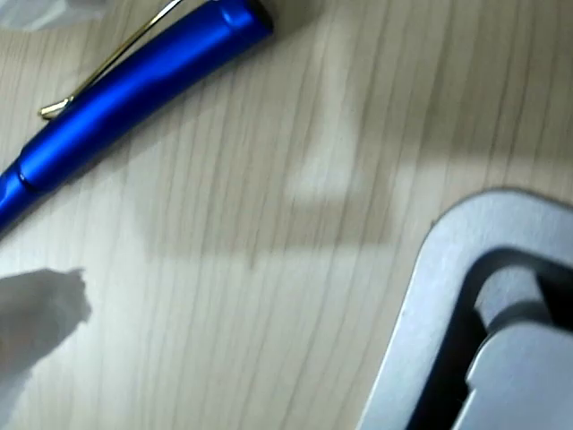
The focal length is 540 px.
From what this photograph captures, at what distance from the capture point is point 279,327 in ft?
0.345

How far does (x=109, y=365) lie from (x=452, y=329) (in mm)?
81

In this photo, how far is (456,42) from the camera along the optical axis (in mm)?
89

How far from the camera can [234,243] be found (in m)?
0.105

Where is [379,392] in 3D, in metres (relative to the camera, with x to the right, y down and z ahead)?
(0.013, 0.032, 0.098)

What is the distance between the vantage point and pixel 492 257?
90mm

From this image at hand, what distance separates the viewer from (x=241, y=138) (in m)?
0.102

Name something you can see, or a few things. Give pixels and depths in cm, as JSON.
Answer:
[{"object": "slim glossy royal-blue pen", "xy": [135, 81], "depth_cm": 9.3}, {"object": "pale wood-grain table", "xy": [295, 296], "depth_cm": 10.3}]

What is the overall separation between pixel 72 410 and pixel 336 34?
4.58 inches

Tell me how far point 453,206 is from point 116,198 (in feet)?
0.233

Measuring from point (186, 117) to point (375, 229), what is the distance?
0.144ft

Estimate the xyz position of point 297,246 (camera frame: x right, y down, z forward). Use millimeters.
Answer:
(-3, 4, 102)

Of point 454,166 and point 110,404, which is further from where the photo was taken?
point 110,404

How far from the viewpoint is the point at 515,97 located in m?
0.087

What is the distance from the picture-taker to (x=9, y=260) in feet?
0.409

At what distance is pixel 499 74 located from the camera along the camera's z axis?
0.088 metres

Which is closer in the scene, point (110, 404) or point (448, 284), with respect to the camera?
point (448, 284)
